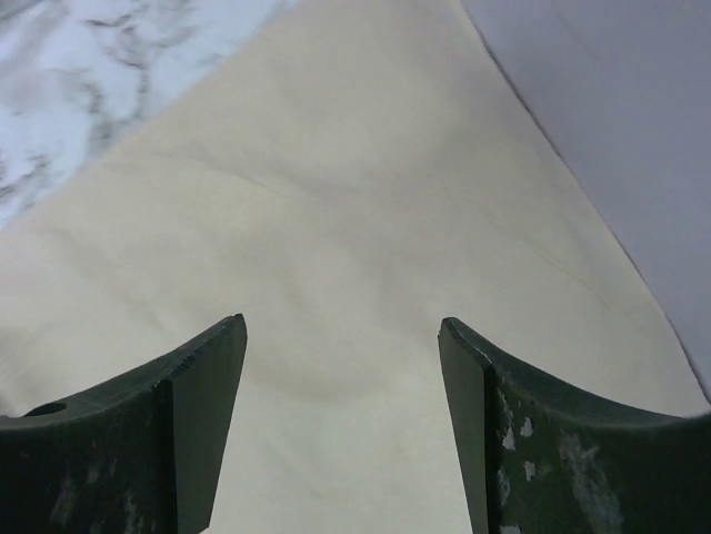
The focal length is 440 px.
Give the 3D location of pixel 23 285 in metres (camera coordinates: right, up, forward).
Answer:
(-0.238, -0.011, 0.305)

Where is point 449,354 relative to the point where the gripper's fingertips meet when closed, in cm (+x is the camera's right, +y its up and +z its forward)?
(3.4, -0.6, -1.4)

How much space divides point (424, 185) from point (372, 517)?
10.13 inches

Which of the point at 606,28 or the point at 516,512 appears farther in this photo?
the point at 606,28

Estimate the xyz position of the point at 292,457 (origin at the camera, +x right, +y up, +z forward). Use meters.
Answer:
(-0.050, -0.142, 0.328)

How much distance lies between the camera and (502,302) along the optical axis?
0.320 m

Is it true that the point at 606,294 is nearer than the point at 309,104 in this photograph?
No

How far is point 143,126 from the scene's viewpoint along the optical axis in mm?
294

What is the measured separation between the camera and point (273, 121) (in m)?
0.298

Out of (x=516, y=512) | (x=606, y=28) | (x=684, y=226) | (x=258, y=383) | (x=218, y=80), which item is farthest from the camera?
(x=258, y=383)

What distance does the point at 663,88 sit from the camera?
0.199m

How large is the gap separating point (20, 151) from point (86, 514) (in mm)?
319

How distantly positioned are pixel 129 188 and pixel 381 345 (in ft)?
0.686

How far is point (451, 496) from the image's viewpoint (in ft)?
1.107

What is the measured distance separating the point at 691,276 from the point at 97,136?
0.400 m

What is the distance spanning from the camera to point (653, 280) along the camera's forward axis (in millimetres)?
310

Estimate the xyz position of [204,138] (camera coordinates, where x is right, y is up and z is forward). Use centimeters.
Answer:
(-10.6, 9.0, 29.7)

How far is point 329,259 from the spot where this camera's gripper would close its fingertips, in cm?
16.6

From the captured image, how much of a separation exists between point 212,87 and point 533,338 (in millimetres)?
291

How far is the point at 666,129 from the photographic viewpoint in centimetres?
21.2

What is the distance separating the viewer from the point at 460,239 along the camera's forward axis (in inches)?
12.36

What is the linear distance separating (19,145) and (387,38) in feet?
0.857

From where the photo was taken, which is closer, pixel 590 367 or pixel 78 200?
pixel 78 200

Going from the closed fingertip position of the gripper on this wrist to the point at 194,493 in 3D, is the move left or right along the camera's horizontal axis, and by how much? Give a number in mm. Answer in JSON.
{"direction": "left", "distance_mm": 34}

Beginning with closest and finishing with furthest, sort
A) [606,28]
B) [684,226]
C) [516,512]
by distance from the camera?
[516,512] < [606,28] < [684,226]

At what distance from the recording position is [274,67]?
11.55 inches

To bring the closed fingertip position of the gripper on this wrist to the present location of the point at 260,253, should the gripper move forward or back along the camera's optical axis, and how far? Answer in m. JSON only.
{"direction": "forward", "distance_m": 0.160}
